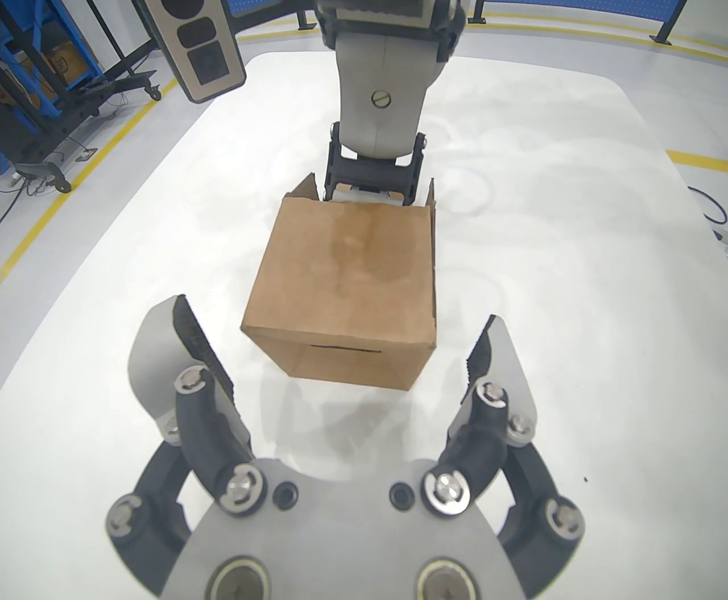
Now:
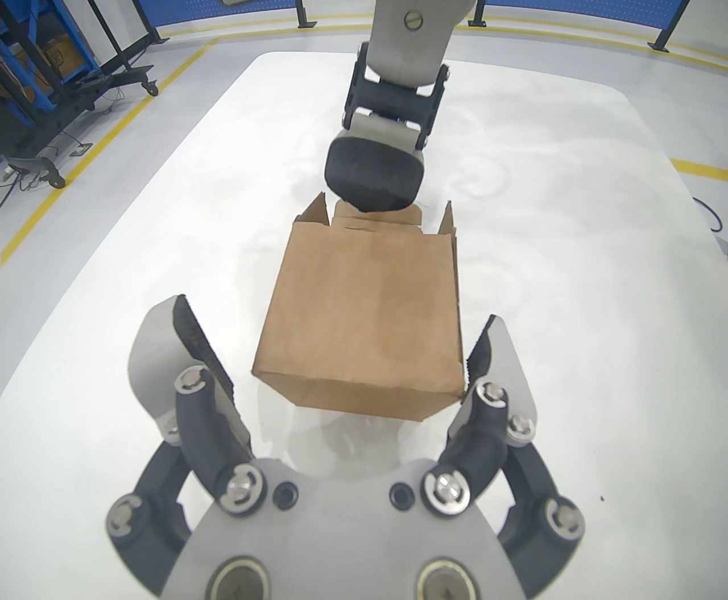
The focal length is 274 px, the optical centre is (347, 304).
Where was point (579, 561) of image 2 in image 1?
hidden
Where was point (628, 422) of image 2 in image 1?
[612, 404]
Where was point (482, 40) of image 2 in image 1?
[482, 36]
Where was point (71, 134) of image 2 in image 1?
[76, 139]
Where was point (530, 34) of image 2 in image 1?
[530, 30]
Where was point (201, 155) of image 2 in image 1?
[196, 154]
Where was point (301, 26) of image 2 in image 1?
[301, 28]
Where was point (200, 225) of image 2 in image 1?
[194, 220]
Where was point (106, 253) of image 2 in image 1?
[105, 249]
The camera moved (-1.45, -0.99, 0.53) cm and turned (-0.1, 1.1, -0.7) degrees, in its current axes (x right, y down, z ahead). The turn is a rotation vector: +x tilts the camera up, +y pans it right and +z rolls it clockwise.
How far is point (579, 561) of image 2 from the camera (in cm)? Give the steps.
Match in image 1: hidden, so can't triangulate
Depth ≈ 12.7 cm
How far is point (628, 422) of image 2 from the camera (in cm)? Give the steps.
Match in image 1: (612, 404)
Lens distortion: too large to triangulate
Depth ≈ 15.9 cm
